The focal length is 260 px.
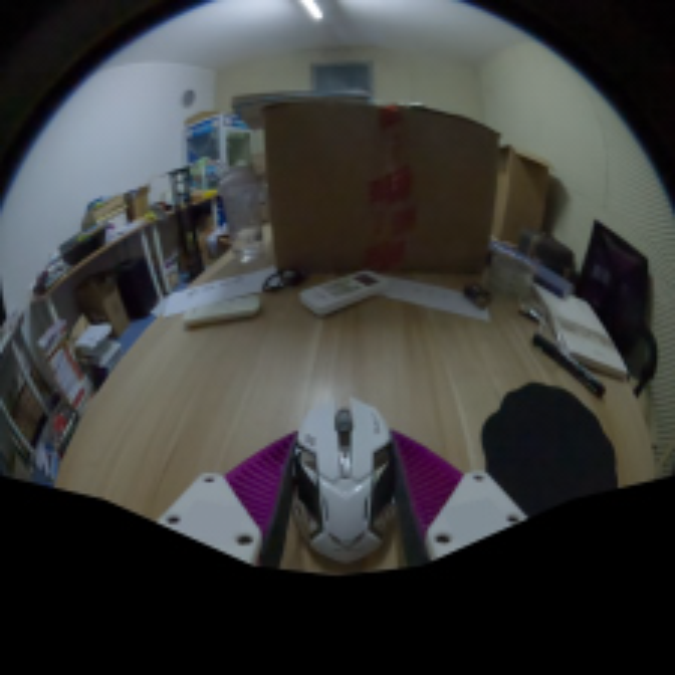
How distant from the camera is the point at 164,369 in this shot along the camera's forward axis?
268mm

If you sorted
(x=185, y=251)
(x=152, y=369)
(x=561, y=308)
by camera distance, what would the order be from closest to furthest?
(x=152, y=369), (x=561, y=308), (x=185, y=251)

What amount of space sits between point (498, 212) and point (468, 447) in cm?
228.9

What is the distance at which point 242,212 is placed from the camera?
0.47m

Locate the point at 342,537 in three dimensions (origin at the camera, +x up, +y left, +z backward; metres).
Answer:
(-0.088, -0.002, -0.090)

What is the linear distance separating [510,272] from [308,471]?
0.46 meters

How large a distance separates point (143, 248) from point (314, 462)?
253.2cm

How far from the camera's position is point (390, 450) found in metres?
0.12

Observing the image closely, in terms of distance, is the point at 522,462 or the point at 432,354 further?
the point at 432,354

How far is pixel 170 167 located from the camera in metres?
2.14

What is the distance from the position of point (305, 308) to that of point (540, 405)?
32.3cm

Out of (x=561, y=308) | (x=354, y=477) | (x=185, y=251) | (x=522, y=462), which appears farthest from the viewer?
(x=185, y=251)

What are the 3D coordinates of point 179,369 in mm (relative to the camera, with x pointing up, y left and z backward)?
(-38, 187, -269)

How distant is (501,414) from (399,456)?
0.16 meters

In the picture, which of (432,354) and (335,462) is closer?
(335,462)

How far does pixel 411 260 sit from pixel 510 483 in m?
0.39

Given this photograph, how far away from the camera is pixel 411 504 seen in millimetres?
79

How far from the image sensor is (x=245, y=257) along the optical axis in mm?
537

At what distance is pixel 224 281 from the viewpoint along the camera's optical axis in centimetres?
45.5

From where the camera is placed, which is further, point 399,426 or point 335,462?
point 399,426

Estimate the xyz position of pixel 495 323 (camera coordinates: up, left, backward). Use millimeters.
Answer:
(19, -227, -332)

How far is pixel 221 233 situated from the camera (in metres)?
2.48

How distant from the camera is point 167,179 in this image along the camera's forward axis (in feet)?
6.75
